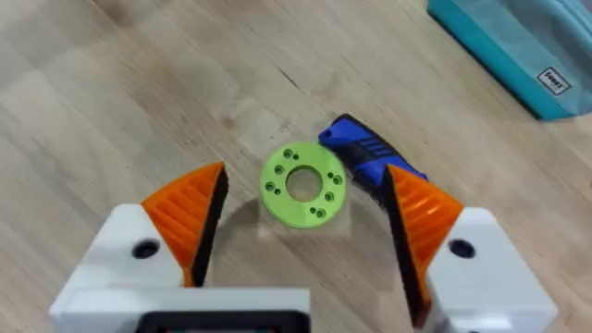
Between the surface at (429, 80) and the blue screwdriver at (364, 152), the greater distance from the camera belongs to the surface at (429, 80).
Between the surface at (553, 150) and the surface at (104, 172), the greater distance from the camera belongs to the surface at (553, 150).
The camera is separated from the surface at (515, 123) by 39.7 centimeters.
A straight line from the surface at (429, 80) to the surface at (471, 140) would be 8.4 centimeters long.
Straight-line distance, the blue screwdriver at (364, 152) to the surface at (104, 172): 26.1 centimeters.
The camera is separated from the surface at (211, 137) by 35.8 centimeters.
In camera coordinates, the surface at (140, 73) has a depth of 36.4 centimeters.
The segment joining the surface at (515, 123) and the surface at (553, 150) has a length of 5.4 centimeters.
